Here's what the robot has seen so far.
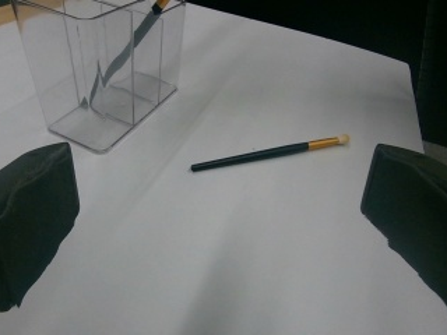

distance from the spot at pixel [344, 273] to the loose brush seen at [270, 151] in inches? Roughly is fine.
approx 4 inches

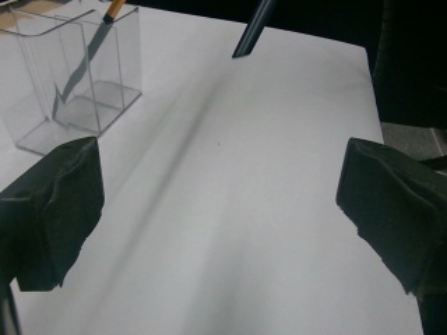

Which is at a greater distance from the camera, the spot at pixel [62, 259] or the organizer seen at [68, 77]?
The organizer seen at [68, 77], it's more distant.

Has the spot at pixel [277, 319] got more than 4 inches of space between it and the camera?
yes

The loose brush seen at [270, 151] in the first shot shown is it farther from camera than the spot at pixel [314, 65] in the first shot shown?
no

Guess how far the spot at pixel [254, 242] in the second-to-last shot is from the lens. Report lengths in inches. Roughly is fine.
That's 8 inches.

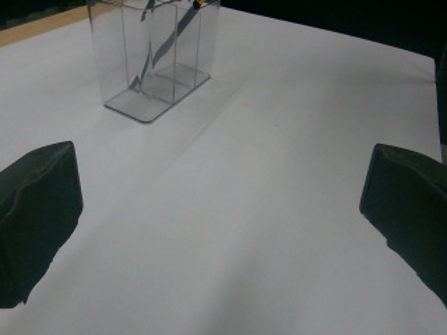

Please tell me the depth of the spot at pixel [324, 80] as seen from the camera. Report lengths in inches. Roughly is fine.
It's 15 inches away.

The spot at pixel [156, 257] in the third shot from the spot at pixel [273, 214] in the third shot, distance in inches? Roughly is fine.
Approximately 4 inches.

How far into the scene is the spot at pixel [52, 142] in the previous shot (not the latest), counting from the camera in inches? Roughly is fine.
The camera is 9 inches from the spot at pixel [52, 142] in the previous shot (not the latest).

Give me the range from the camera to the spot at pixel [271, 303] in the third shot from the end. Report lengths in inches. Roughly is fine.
It's about 7 inches away.

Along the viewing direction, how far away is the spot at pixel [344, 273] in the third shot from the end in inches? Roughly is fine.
8 inches from the camera.

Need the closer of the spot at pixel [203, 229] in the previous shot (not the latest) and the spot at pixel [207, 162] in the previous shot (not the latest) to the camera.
Pretty sure it's the spot at pixel [203, 229] in the previous shot (not the latest).

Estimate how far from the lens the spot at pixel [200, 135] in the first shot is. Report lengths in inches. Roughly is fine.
Roughly 11 inches.

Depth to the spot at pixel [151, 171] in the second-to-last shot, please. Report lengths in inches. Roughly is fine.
Maybe 10 inches.

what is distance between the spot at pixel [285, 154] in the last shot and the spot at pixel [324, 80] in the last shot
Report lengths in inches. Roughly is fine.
It comes to 7 inches.

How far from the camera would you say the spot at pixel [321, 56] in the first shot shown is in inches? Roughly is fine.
Close to 17 inches.

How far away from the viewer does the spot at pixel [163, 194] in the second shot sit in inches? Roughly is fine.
Its depth is about 9 inches.

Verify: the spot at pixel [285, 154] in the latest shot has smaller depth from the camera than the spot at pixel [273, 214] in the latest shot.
no

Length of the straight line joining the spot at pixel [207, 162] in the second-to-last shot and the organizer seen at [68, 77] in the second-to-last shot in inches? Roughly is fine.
About 5 inches.

